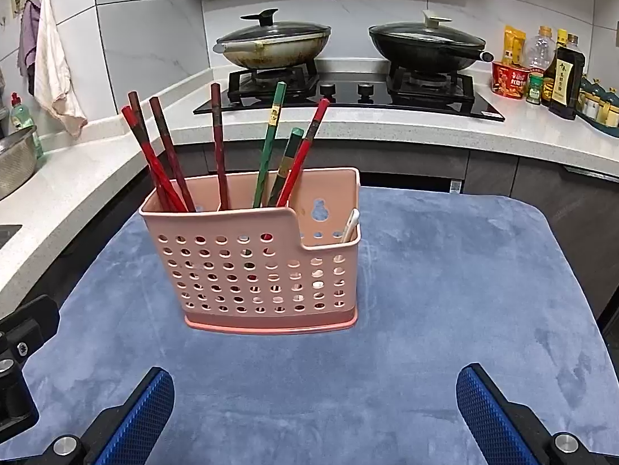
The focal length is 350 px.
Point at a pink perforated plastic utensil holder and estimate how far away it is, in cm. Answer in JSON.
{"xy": [267, 269], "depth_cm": 29.7}
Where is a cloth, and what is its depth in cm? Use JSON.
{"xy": [54, 93], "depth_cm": 58.3}
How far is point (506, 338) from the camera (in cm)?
32.7
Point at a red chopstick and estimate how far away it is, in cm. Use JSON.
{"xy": [296, 169], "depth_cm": 29.5}
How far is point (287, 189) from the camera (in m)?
0.302
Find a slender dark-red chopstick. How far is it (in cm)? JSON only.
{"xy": [214, 88], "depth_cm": 26.7}
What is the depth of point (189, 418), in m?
0.285
